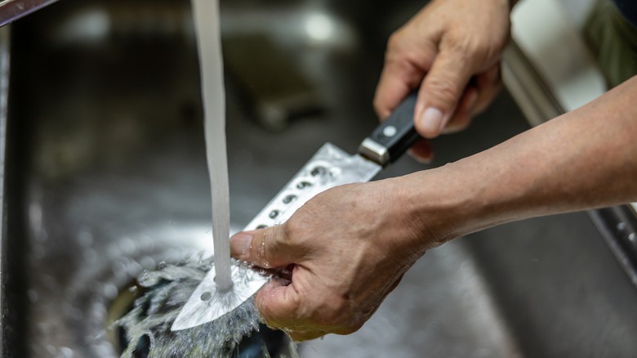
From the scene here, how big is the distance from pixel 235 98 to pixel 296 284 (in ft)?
1.18

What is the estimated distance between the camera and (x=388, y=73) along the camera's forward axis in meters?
0.68

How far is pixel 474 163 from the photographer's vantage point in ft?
1.39

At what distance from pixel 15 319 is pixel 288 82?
418 millimetres

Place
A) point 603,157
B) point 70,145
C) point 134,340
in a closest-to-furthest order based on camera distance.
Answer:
1. point 603,157
2. point 134,340
3. point 70,145

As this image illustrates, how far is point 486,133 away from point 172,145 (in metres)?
0.37

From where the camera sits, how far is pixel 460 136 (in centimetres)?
72

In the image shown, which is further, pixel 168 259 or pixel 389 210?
pixel 168 259

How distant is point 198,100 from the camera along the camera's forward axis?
745 mm

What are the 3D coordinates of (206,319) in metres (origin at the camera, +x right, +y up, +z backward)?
(-0.09, -0.12, -0.50)

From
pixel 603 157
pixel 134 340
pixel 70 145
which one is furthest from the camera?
pixel 70 145

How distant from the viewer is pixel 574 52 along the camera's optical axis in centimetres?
70

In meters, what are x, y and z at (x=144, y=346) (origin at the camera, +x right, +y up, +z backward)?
(-0.16, -0.15, -0.55)

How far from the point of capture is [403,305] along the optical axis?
26.6 inches

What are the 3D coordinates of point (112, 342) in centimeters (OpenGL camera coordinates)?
(-20, -16, -59)

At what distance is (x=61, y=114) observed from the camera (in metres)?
0.70

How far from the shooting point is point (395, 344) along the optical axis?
2.11ft

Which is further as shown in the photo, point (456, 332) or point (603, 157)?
point (456, 332)

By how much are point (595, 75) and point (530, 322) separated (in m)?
0.29

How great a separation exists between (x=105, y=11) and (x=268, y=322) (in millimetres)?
450

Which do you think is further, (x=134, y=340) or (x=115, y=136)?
(x=115, y=136)

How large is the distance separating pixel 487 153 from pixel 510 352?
31 cm

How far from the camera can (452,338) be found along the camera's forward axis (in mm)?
657
